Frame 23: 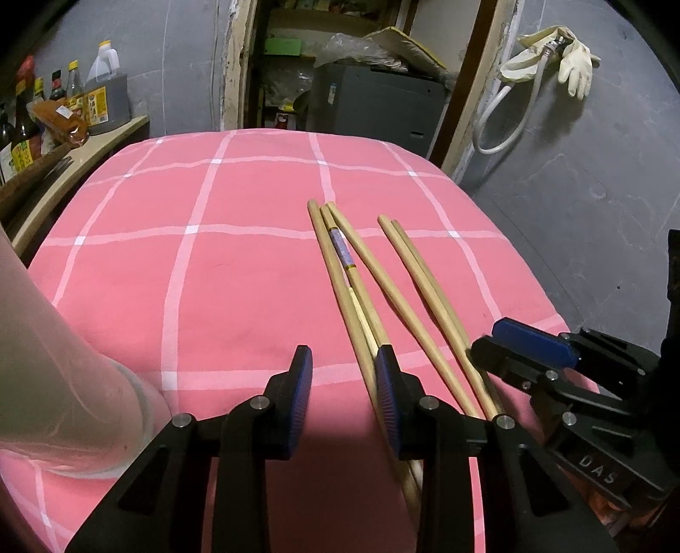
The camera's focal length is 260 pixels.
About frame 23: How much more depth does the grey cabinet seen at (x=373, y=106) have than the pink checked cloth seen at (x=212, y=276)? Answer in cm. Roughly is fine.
73 cm.

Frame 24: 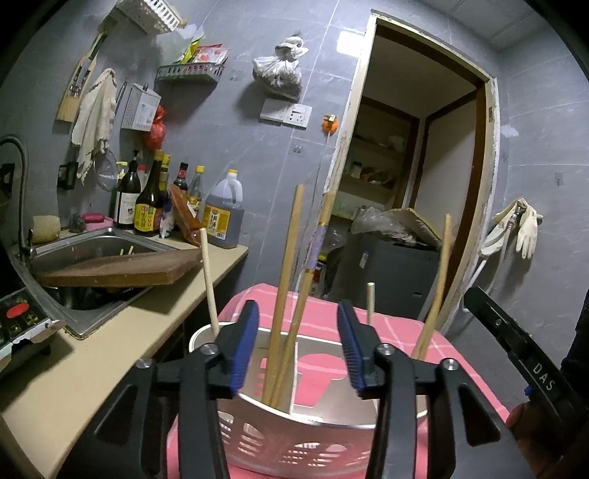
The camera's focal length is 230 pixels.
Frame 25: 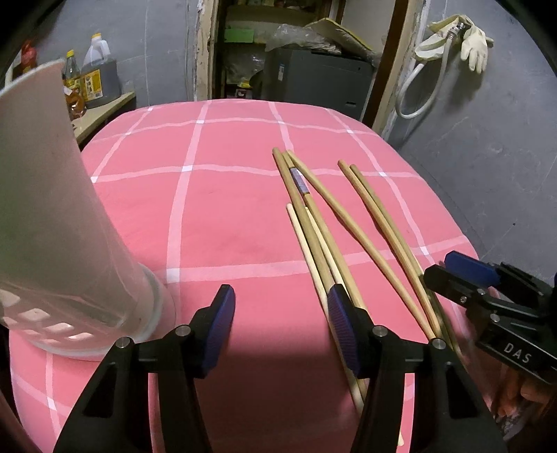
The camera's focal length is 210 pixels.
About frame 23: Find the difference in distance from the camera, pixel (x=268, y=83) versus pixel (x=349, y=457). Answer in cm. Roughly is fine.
123 cm.

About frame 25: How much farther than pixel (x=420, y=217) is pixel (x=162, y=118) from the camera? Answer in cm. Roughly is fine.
5 cm.

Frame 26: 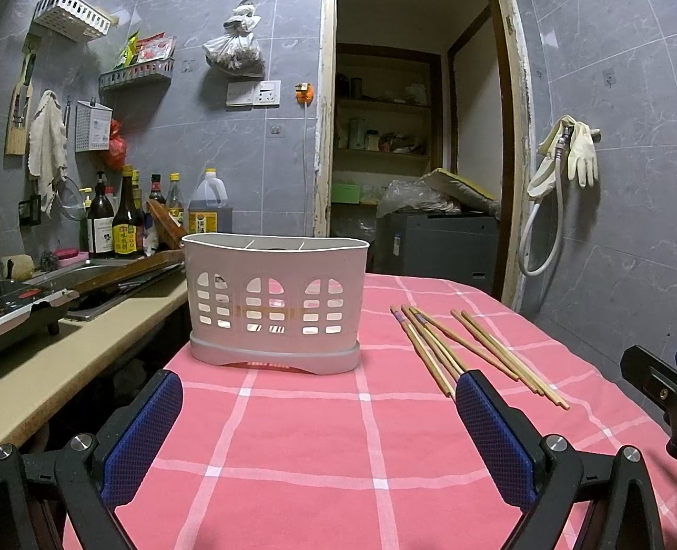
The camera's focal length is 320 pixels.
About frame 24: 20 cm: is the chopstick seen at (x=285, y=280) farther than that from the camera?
No.

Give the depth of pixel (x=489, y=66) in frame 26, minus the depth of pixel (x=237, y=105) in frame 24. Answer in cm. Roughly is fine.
65 cm.

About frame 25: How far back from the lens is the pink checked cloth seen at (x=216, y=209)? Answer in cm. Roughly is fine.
16 cm.

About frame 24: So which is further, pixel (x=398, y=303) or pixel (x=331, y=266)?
Pixel (x=331, y=266).

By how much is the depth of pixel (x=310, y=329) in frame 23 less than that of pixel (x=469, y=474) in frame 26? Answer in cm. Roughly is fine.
4 cm.

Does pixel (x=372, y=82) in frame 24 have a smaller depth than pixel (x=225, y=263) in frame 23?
No.

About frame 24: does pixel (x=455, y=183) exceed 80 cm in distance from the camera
Yes.

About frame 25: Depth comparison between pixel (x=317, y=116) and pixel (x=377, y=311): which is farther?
Pixel (x=317, y=116).

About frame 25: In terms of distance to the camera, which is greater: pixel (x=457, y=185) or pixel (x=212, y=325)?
Pixel (x=457, y=185).

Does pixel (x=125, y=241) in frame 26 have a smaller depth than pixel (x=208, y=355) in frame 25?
No.

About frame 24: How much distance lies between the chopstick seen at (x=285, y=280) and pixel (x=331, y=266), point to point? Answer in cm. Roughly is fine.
170 cm.

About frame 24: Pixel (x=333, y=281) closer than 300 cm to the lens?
Yes.

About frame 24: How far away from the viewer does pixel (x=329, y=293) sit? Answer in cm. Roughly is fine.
181 cm.

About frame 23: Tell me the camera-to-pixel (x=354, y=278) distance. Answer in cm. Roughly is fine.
16 cm.

